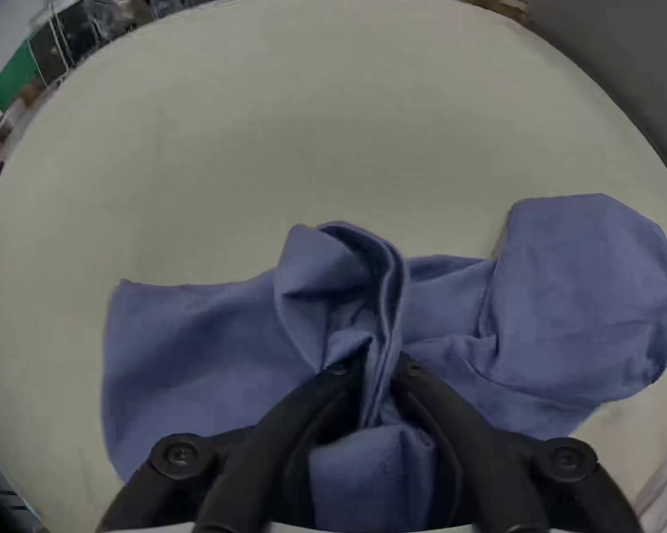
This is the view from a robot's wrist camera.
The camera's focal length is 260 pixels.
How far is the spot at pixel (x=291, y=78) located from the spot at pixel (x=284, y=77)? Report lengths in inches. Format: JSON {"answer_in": 0.4}
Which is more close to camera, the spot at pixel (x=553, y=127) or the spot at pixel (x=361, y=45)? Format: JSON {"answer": "spot at pixel (x=553, y=127)"}
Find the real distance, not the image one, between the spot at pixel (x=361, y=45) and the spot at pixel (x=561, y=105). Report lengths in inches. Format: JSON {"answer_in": 13.9}
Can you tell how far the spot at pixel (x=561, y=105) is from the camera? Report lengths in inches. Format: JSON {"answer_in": 10.1}
